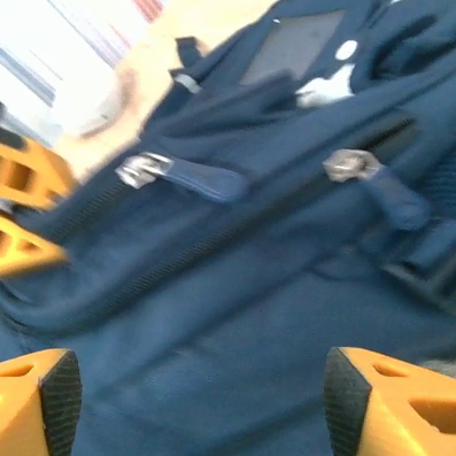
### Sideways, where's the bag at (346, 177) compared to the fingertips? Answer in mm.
Around 52mm right.

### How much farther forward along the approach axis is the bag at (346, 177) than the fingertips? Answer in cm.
About 8.4cm.

